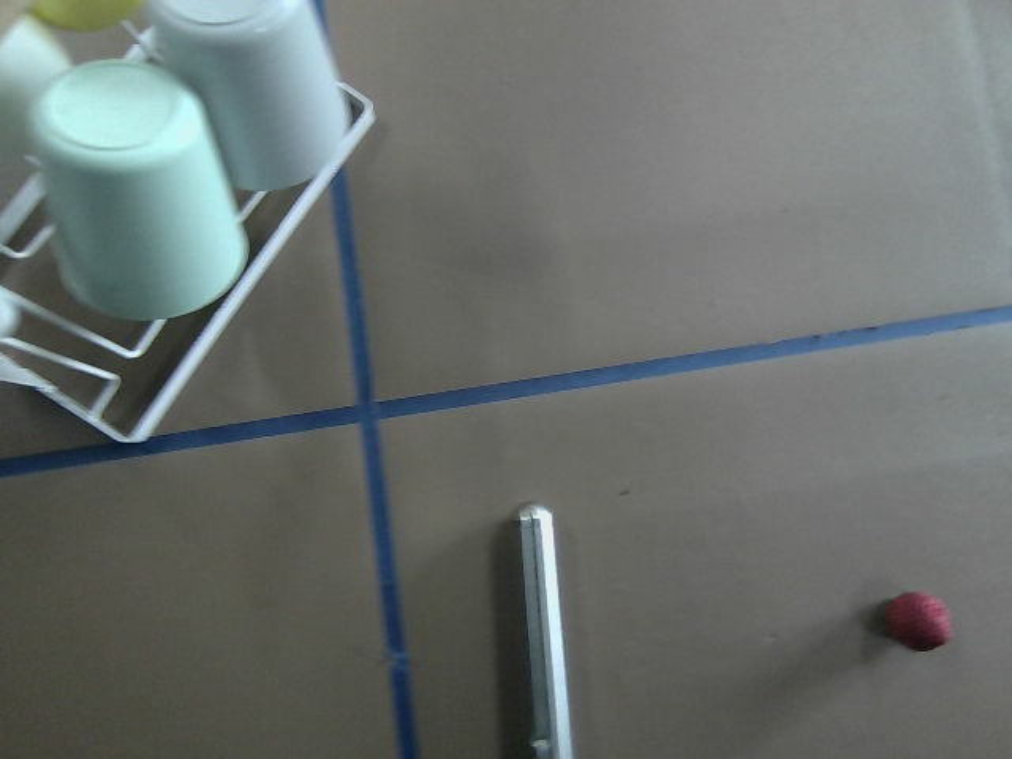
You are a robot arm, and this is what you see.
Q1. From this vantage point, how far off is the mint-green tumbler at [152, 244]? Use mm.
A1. Roughly 285 millimeters.

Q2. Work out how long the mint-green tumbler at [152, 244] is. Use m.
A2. Roughly 0.100 meters.

